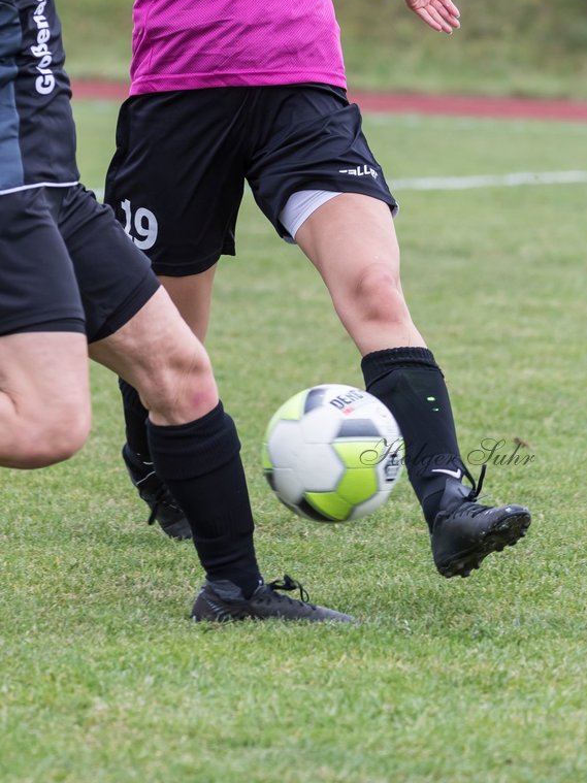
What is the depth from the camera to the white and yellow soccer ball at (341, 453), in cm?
696.9
